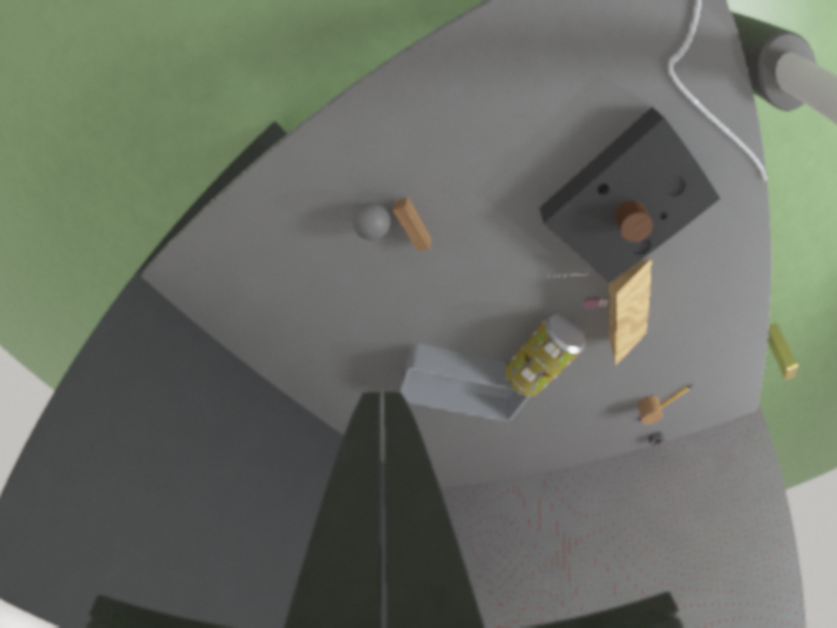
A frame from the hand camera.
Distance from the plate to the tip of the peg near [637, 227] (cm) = 2.5
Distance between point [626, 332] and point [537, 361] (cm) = 13.3
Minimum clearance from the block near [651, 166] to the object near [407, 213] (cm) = 13.3
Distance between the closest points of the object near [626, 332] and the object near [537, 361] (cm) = 4.2
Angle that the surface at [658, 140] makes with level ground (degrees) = 0
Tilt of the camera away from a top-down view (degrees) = 46
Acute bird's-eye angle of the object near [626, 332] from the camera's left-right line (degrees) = 71
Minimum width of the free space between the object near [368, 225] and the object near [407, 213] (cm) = 0.8
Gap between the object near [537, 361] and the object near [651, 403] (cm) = 23.4
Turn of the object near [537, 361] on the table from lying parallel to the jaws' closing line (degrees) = 74
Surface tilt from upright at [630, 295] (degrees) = 50
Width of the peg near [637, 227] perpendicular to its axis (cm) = 3.6
